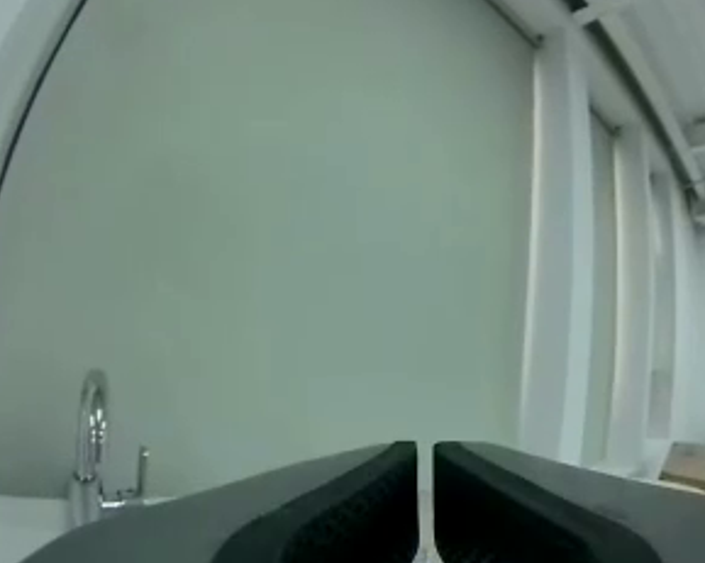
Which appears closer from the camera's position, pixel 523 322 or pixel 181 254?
pixel 181 254

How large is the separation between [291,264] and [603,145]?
2200 mm

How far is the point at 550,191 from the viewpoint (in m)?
1.317

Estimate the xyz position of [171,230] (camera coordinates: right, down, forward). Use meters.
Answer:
(-0.334, -0.091, 0.658)

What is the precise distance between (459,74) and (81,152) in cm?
112.4

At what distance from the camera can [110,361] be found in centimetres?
59.3

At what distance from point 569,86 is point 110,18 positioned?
1.630 meters

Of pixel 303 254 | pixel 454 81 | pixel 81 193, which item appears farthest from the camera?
pixel 454 81

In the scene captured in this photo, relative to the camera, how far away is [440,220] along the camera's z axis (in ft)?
3.403

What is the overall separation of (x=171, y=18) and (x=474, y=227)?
987 millimetres

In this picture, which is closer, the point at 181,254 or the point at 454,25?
the point at 181,254

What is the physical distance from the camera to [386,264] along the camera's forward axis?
0.924 m

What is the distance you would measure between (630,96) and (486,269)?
1.825 m

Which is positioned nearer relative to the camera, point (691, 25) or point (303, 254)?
point (303, 254)

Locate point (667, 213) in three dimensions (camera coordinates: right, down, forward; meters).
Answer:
(2.496, -0.539, 2.274)

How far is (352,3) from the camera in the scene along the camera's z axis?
0.890 m

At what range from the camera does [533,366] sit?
1271 millimetres

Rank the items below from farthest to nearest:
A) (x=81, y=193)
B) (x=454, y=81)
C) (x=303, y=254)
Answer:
(x=454, y=81), (x=303, y=254), (x=81, y=193)

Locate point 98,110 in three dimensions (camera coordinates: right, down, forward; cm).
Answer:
(-47.0, -30.0, 58.3)

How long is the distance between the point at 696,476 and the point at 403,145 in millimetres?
1945

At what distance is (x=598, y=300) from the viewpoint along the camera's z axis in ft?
5.659

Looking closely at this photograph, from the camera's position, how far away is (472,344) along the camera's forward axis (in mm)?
1095

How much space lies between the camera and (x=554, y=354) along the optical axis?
122.1 cm
